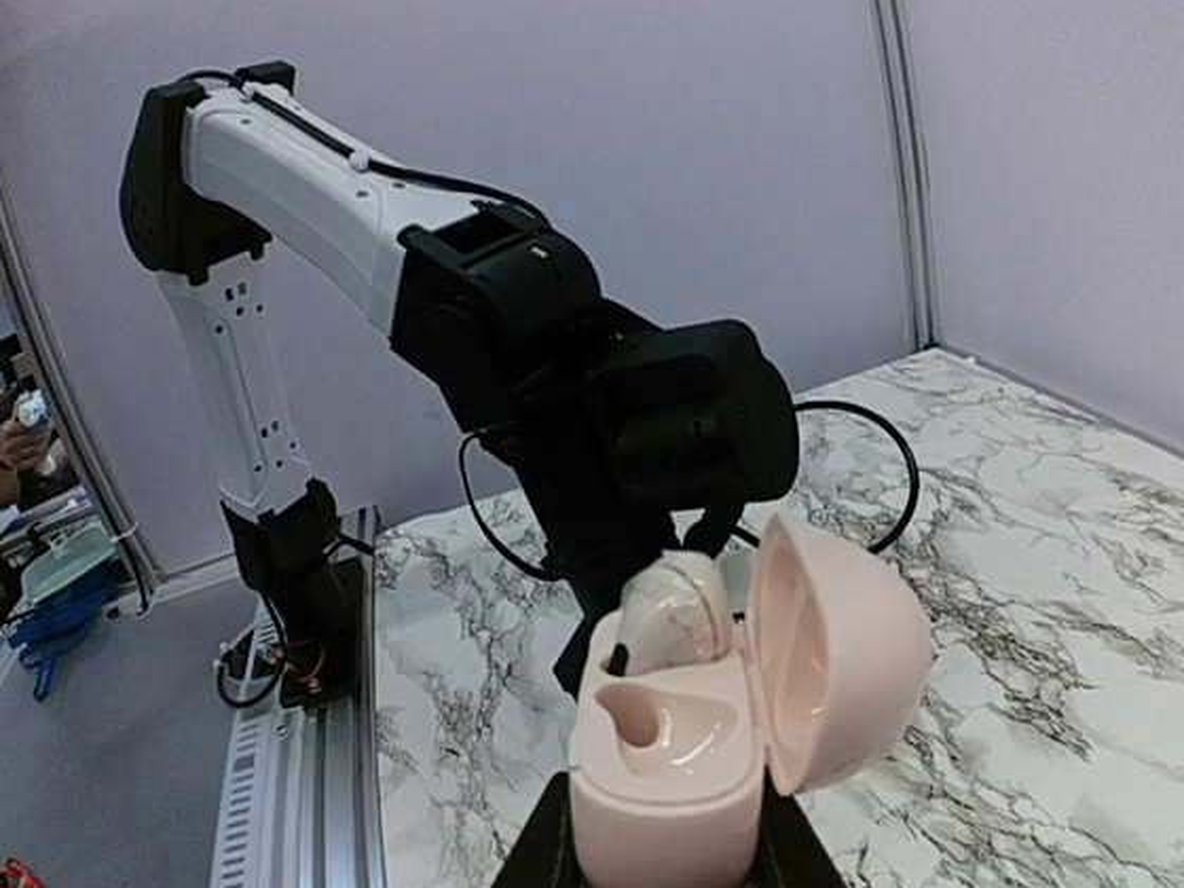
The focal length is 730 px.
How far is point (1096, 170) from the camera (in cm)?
58.5
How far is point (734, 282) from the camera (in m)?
0.838
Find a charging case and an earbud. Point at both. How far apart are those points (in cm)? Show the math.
Charging case: pixel (698, 781), depth ≈ 6.6 cm
Earbud: pixel (673, 605), depth ≈ 8.9 cm
Offset in the image plane ≈ 1.3 cm
Depth offset = 8.9 - 6.6 = 2.3 cm
Straight-line distance = √(offset in the image plane² + depth offset²) = √(1.3² + 2.3²) = 2.6 cm
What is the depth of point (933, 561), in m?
0.515
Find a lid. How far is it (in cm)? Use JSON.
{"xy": [838, 629], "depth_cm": 6.7}
